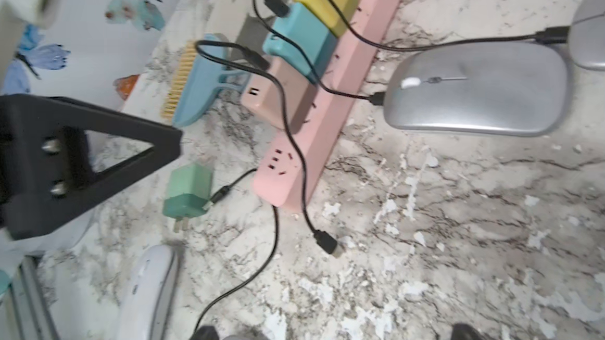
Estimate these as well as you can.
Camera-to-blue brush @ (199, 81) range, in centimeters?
44.1 cm
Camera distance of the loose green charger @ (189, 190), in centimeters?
33.8 cm
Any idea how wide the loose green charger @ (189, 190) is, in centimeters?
4.5 cm
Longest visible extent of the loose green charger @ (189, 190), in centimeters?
6.6 cm
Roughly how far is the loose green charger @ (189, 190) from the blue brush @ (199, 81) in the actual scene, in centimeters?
15.8 cm
